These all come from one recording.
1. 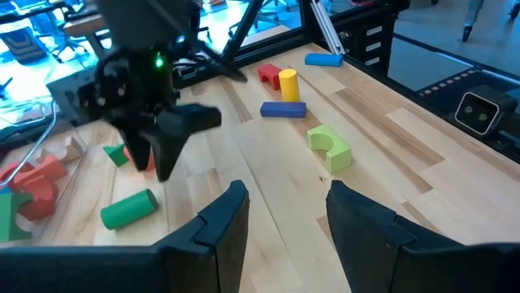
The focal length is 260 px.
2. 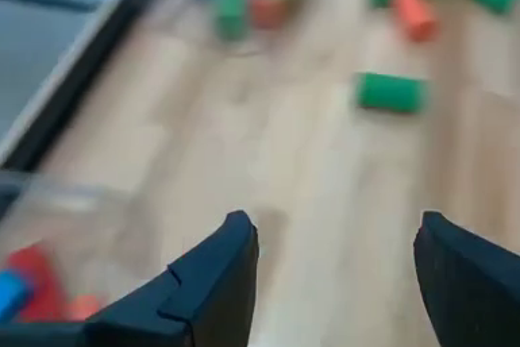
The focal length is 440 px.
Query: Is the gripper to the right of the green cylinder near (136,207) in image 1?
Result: yep
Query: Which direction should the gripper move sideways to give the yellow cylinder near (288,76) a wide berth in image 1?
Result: left
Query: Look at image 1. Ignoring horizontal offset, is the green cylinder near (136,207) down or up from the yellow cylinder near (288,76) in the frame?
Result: down
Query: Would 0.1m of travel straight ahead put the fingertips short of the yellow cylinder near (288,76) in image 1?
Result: yep
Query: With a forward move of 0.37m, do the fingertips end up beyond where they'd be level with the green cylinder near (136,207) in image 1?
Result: yep
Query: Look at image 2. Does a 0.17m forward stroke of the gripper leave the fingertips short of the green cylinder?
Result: yep
